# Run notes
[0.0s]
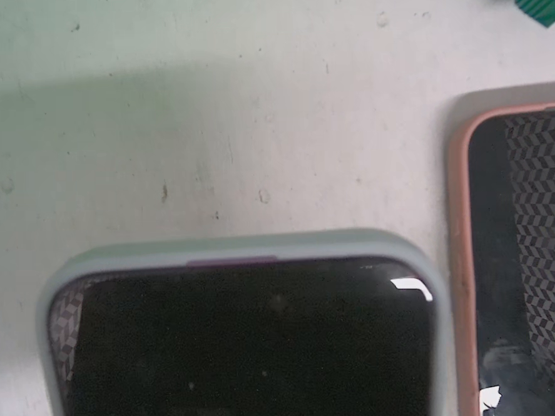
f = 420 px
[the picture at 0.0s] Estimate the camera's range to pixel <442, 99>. 15.9 cm
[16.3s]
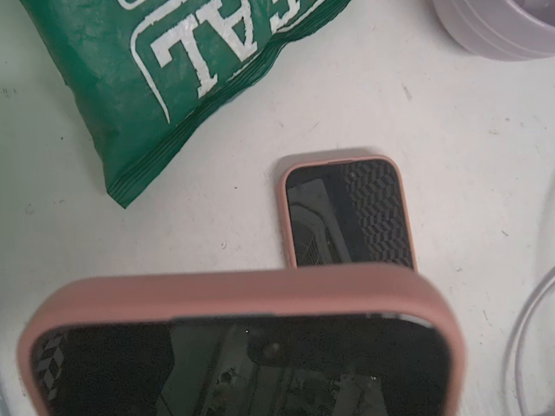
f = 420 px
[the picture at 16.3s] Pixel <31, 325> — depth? 6.1 cm
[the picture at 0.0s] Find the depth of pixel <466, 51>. 15.9 cm
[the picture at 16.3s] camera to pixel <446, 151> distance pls 29.0 cm
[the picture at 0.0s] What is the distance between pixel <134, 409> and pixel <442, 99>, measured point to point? 13.8 cm
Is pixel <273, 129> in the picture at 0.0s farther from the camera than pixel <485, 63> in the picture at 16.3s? no
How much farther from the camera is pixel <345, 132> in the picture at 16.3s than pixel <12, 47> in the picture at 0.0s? 13.4 cm
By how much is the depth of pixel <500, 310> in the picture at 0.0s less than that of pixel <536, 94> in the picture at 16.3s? 16.5 cm
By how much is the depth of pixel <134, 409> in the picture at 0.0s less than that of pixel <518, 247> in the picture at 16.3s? 22.7 cm
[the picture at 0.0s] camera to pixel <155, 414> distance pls 7.2 cm
